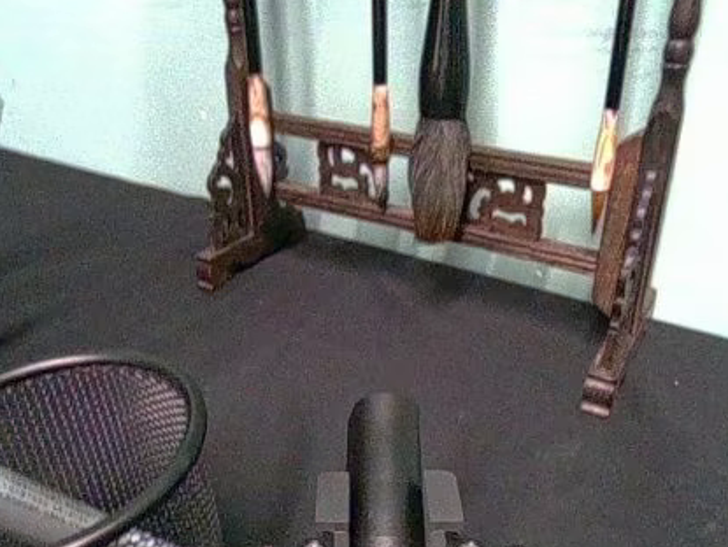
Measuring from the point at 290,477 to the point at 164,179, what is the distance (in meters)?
0.388

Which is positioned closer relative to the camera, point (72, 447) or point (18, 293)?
point (72, 447)

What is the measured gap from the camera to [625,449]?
31.0cm

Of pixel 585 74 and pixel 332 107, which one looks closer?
pixel 585 74

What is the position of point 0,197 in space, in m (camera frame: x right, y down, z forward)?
(-0.327, -0.068, 0.613)

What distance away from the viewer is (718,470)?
29.7 cm

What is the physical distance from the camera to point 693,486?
290 millimetres

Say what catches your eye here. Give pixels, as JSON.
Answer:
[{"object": "water-based marker", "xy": [385, 472]}]

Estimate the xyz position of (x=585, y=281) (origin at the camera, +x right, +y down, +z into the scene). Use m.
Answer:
(0.135, 0.005, 0.425)

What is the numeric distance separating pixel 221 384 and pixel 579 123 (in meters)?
0.242

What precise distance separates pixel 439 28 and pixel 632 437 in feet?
0.687

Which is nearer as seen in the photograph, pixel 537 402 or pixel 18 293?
pixel 537 402

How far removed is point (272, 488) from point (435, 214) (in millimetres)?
158

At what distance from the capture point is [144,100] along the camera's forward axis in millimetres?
589

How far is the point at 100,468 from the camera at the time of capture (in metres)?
0.240

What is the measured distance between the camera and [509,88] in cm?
39.9

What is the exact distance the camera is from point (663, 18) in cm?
33.9

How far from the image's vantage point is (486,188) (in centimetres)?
37.1
